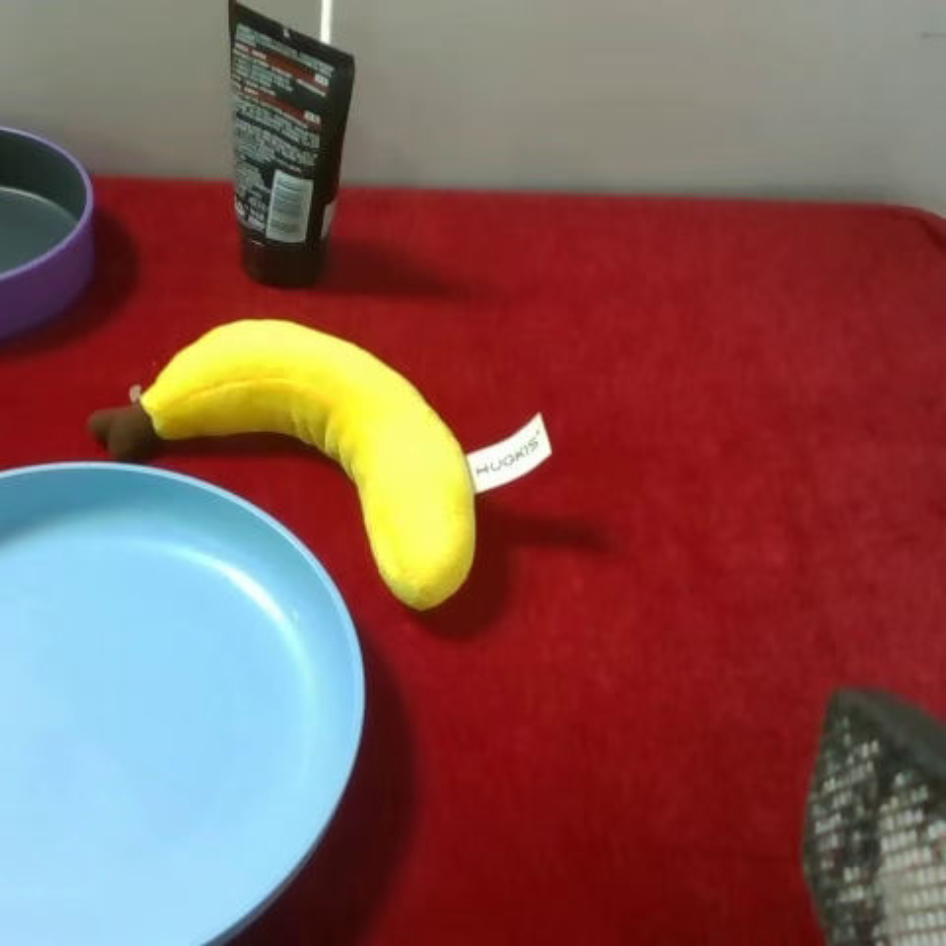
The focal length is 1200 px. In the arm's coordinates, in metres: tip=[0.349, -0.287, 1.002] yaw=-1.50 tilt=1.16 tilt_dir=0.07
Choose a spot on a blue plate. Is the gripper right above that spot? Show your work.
Blue plate: at (111, 665)
Spot straight below the gripper: below the image
Gap right in the image ≈ -0.069 m
Gap up in the image ≈ 0.198 m
Image right, in the arm's axes = (cos(yaw), sin(yaw)) = (cos(-1.50), sin(-1.50)) = (0.071, -0.997)
Image up, in the arm's axes = (-sin(yaw), cos(yaw)) = (0.997, 0.071)
Move = gap right · image right + gap up · image up = -0.069 · (0.071, -0.997) + 0.198 · (0.997, 0.071) = (0.193, 0.083) m
Goal = tip + move = (0.349, -0.287) + (0.193, 0.083) = (0.542, -0.204) m
Distance to move = √(0.193² + 0.083²) = 0.210 m
Lined up (within 0.02 m)? 0.210 ≥ 0.02, so no
